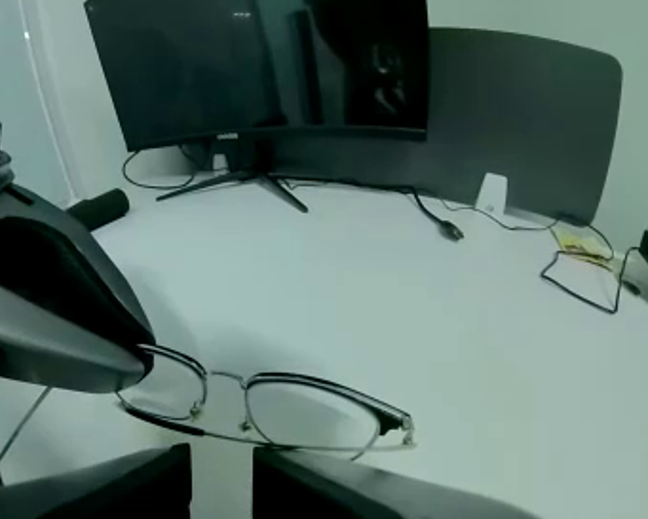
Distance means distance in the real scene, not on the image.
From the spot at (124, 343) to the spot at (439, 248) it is 343mm.
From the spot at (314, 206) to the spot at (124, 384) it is 410mm.
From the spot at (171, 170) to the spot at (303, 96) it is 509mm.
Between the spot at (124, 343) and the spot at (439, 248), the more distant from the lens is the spot at (439, 248).
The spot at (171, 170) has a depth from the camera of 739mm.
